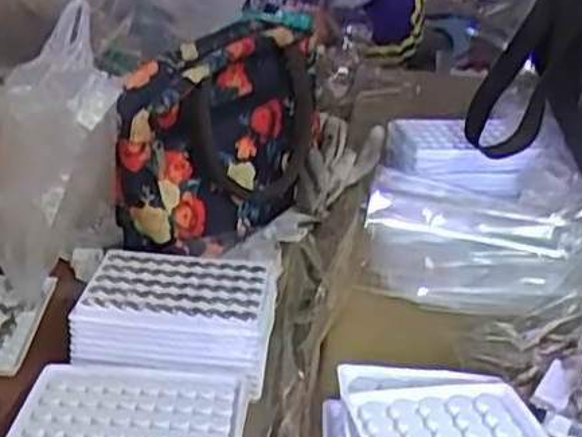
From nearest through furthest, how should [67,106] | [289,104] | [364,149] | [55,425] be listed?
[55,425] → [67,106] → [289,104] → [364,149]

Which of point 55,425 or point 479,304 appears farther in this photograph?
point 479,304

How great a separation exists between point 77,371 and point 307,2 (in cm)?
117.8

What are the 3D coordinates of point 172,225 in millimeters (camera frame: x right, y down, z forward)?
(-89, 5, 623)

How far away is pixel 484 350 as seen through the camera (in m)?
0.507

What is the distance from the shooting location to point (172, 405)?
1.610 ft

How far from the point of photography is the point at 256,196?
0.682 meters

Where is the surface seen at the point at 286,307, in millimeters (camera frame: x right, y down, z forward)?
(-3, 66, 623)

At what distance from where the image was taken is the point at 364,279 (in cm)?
60.2

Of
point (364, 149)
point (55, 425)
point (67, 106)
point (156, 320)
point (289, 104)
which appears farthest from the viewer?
point (364, 149)

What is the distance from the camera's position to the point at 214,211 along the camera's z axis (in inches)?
25.87

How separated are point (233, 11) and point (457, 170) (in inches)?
15.52

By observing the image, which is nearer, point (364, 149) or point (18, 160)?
point (18, 160)

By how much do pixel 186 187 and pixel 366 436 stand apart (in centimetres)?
29.4

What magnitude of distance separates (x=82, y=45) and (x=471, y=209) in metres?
0.385

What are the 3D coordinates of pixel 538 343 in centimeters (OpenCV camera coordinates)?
(14.2, 7.2, 48.8)

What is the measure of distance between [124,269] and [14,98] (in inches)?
6.90

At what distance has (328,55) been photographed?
1062mm

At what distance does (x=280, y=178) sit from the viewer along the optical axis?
734mm

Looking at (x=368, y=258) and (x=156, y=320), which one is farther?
(x=368, y=258)

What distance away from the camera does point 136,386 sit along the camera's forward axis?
50.3 cm

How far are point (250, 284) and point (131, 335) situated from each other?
0.295 ft

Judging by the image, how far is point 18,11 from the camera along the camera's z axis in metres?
0.897
